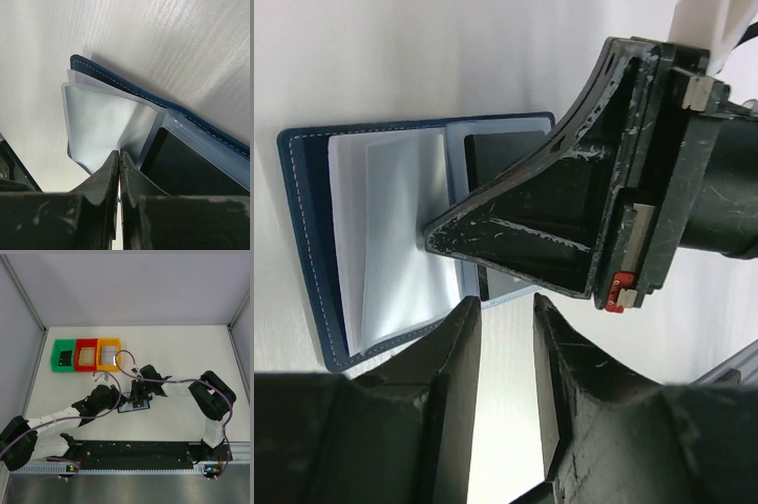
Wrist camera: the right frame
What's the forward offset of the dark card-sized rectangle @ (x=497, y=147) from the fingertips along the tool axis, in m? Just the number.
0.103
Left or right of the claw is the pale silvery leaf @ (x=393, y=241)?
left
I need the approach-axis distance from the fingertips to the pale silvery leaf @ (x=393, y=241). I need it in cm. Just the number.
4.6
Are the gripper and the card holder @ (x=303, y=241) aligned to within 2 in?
no
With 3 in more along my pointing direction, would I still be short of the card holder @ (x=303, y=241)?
no
